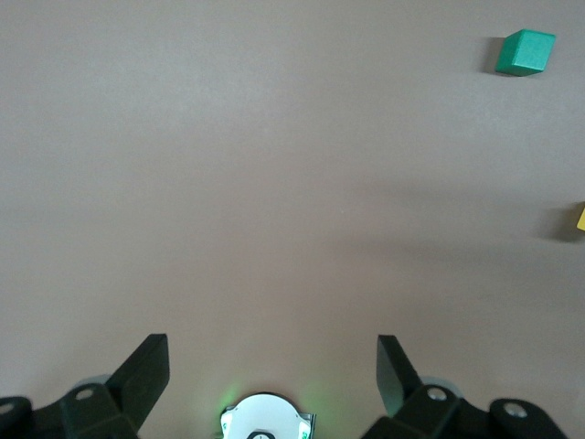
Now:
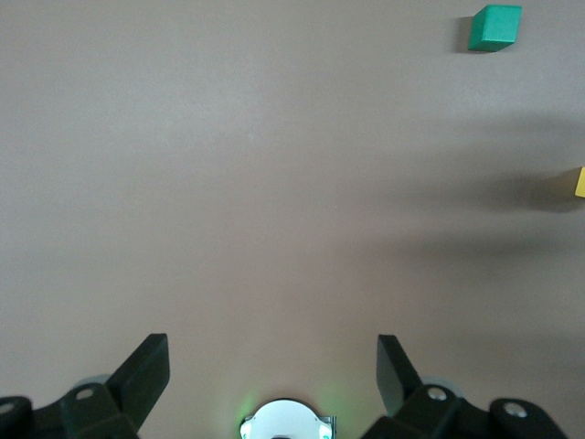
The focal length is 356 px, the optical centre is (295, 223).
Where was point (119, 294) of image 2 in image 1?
[112, 274]
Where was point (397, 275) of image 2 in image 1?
[393, 285]
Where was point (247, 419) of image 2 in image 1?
[228, 409]
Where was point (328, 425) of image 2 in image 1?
[308, 422]
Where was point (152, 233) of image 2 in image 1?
[153, 216]
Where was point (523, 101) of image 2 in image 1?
[541, 129]
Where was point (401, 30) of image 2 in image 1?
[431, 42]
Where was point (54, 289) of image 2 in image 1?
[45, 261]
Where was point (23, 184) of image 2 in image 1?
[22, 150]
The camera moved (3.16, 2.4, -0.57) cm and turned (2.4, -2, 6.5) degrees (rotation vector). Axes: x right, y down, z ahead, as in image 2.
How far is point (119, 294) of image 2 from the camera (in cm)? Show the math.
Match in image 1: (112, 274)
Lens distortion: small
With the camera's turn undone = (112, 274) rotated by (-2.4, 2, -6.5) degrees = (134, 308)
Disparity in x = 134 - 119 = 15 px
Pixels from centre = 134 - 295 = -161 px
Depth = (focal length * move right - pixels from centre * move ahead) / disparity = (356 * 3.16 - (-161) * (-0.57)) / 15 = (1124.96 - 91.77) / 15 = 1033.19 / 15 = 68.9 cm
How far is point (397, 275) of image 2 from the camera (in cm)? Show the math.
Match in image 1: (393, 285)
Lens distortion: small
With the camera's turn undone = (393, 285) rotated by (-2.4, 2, -6.5) degrees = (415, 289)
Disparity in x = 415 - 397 = 18 px
Pixels from centre = 415 - 295 = 120 px
Depth = (focal length * move right - pixels from centre * move ahead) / disparity = (356 * 3.16 - 120 * (-0.57)) / 18 = (1124.96 - (-68.4)) / 18 = 1193.36 / 18 = 66.3 cm
